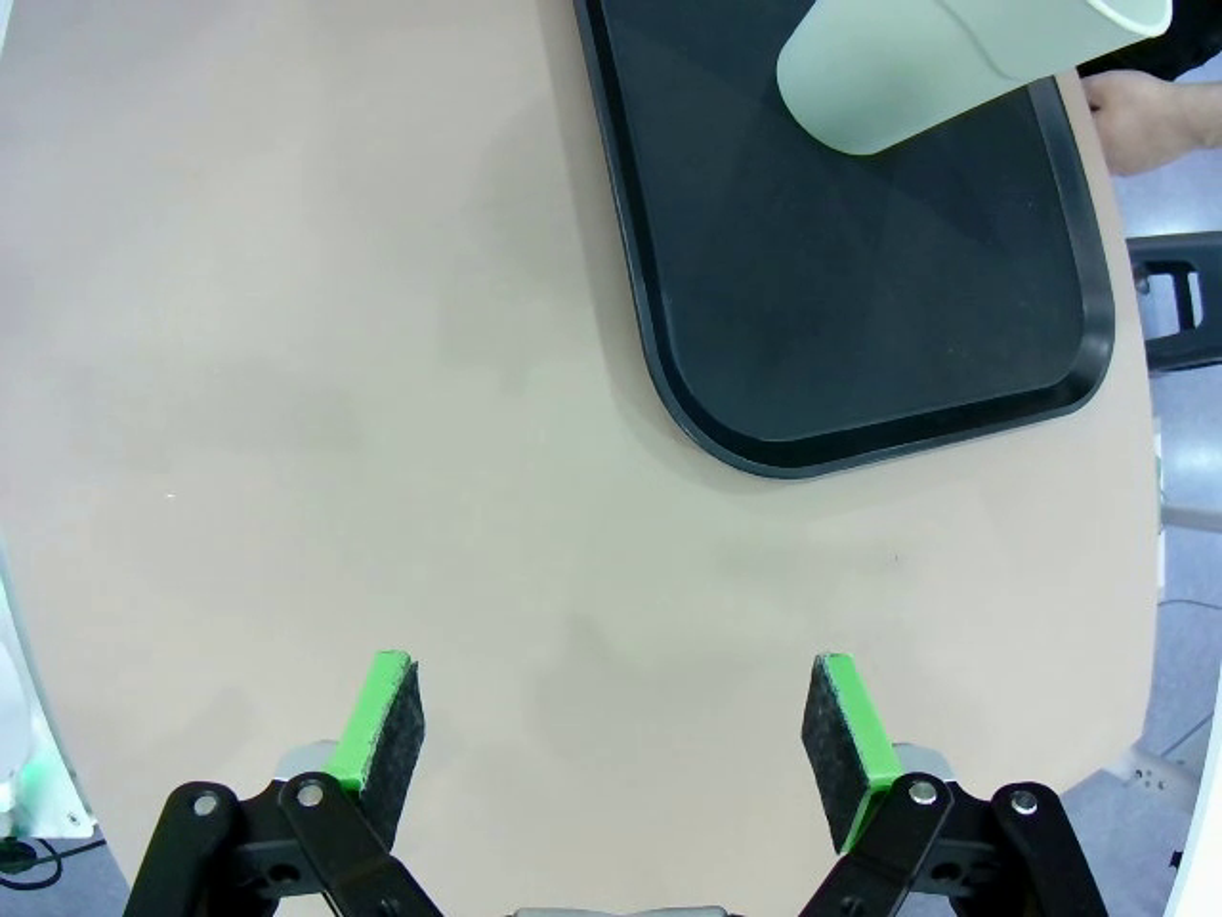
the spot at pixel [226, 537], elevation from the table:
0mm
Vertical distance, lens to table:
263mm
